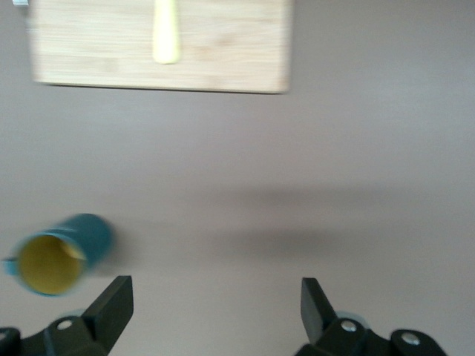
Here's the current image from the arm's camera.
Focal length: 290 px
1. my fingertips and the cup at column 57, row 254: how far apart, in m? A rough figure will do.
roughly 0.34 m
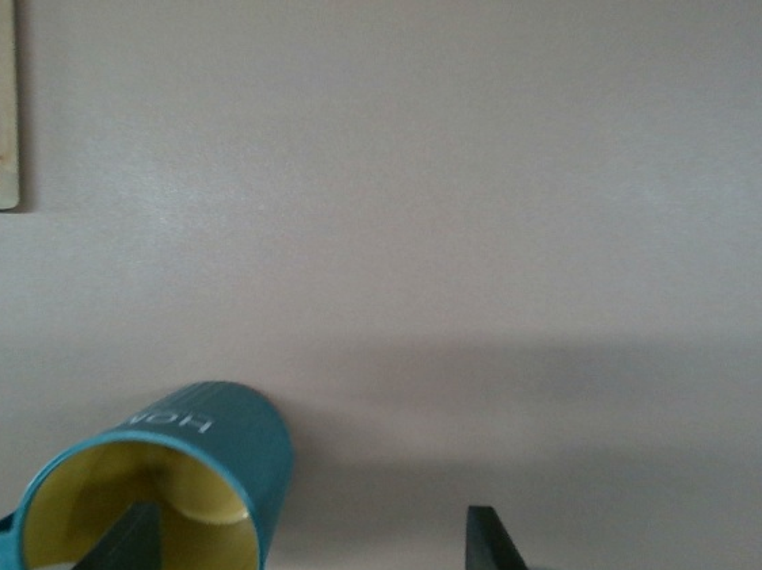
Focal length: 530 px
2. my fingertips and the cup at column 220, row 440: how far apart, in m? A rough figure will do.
roughly 0.05 m
